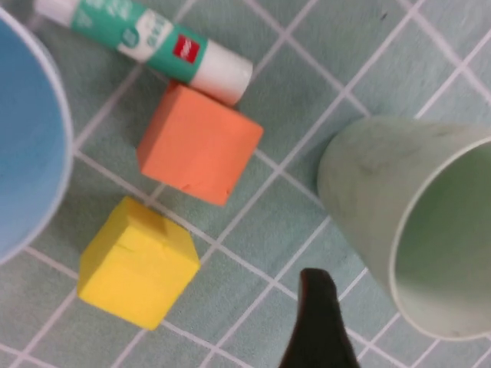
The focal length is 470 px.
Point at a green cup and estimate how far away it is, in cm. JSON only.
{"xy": [404, 184], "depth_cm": 14.5}
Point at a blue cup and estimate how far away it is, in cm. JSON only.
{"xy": [36, 134], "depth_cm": 18.3}
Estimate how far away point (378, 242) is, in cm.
15.2
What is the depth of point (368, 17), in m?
0.219
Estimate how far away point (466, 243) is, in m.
0.196
